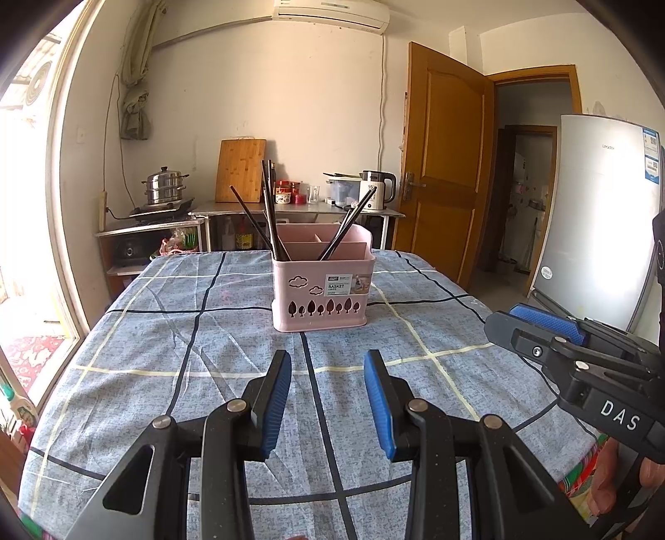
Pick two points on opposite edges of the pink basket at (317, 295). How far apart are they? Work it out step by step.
Physical size ≈ 14.1 cm
Opposite edges: (273, 278), (371, 278)
Size in the image = 371 - 273 = 98 px
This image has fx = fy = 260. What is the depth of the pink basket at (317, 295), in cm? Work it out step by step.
Distance = focal length * physical size / size in the image = 260 * 14.1 / 98 = 37.4 cm
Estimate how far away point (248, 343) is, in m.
0.332
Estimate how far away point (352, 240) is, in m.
0.428
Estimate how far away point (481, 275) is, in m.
2.749
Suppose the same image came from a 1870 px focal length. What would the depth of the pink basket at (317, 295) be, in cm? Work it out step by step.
Distance = focal length * physical size / size in the image = 1870 * 14.1 / 98 = 269.1 cm
